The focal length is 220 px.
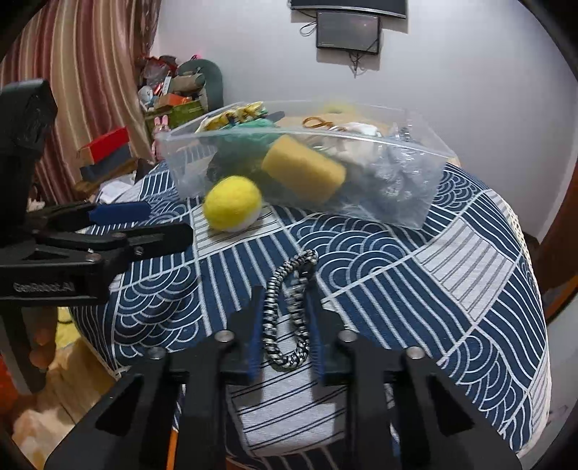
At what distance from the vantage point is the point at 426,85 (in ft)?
3.026

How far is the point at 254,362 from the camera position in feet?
0.230

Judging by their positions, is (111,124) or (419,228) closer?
(419,228)

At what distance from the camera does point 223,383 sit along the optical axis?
0.061m

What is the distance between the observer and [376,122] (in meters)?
0.243

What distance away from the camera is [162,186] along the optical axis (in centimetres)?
26.8

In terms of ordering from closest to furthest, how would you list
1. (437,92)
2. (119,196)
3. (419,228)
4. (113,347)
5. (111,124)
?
1. (113,347)
2. (419,228)
3. (119,196)
4. (437,92)
5. (111,124)

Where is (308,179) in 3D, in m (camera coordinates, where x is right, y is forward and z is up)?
(0.020, 0.168, 0.047)

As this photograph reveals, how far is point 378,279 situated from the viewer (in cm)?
13.1

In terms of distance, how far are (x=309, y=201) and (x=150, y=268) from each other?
0.467ft

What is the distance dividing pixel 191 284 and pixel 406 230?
16.8cm

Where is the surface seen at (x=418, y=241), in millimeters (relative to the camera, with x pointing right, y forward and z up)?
(106, 152, -1)

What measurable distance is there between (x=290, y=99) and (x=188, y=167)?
149.2 cm

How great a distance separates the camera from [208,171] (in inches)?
7.66

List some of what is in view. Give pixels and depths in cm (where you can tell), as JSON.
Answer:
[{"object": "blue patterned tablecloth", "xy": [415, 260], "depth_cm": 14.0}, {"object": "clear plastic bin", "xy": [405, 203]}]

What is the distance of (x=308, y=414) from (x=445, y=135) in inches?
65.42

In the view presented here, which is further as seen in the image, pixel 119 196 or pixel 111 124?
pixel 111 124

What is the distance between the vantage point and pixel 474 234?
0.140 meters
